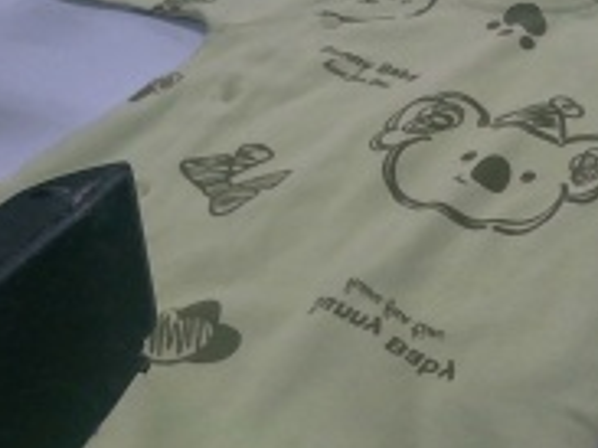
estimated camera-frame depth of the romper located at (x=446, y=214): 23.0cm
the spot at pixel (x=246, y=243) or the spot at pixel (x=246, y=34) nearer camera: The spot at pixel (x=246, y=243)
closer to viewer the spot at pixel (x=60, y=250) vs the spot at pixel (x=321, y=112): The spot at pixel (x=60, y=250)
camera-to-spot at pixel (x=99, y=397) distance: 8.3cm
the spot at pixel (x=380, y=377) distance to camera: 19.2cm
